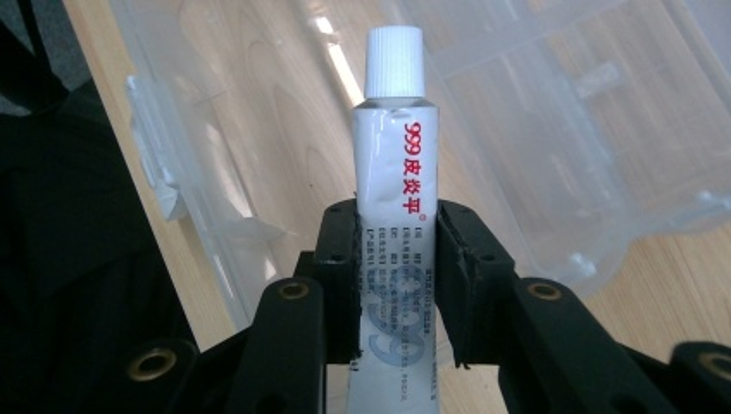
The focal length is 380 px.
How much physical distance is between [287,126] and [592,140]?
23.4 cm

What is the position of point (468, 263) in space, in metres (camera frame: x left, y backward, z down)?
(-0.022, -0.079, 0.012)

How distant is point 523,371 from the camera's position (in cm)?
6.6

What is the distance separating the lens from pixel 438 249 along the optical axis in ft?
0.322

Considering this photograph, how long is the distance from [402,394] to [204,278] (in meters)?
0.215

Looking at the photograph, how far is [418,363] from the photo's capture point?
98 mm

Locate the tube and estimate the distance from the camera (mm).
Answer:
(395, 173), 93 mm

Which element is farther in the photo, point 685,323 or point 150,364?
point 685,323

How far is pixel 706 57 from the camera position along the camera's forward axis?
0.972 ft

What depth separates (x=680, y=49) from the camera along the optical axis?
0.975 feet

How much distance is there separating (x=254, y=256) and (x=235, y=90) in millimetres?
128

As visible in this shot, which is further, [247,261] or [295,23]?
[295,23]

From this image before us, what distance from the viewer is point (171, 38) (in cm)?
29.5

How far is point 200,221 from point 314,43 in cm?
17.7

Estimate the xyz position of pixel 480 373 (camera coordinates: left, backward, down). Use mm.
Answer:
(-81, -263, 117)

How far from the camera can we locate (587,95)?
0.955 feet

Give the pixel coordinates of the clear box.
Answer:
[559, 111]

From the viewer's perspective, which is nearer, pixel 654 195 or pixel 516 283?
pixel 516 283

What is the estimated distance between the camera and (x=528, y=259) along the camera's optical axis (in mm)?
275
